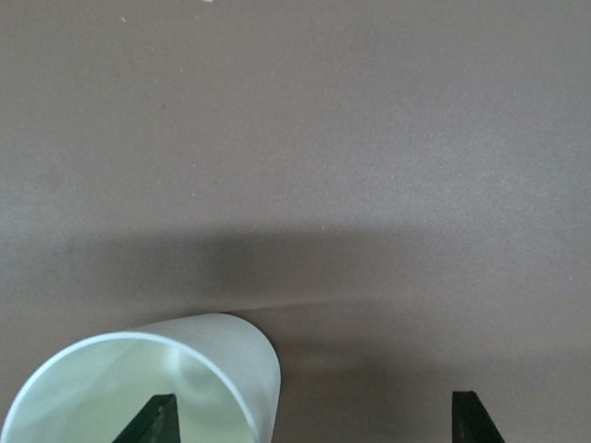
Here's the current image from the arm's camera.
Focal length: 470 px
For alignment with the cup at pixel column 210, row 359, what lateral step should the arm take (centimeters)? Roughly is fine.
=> Left by 3 centimeters
